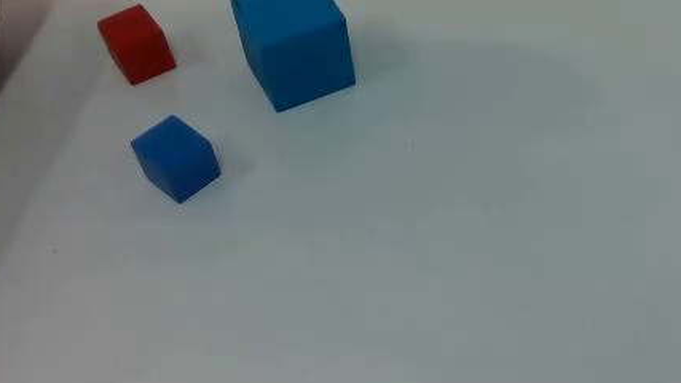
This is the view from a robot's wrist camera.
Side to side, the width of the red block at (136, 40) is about 3 centimetres.
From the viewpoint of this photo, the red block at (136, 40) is 55 centimetres away.
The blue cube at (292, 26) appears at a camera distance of 52 centimetres.
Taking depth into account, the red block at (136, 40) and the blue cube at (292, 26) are 10 centimetres apart.
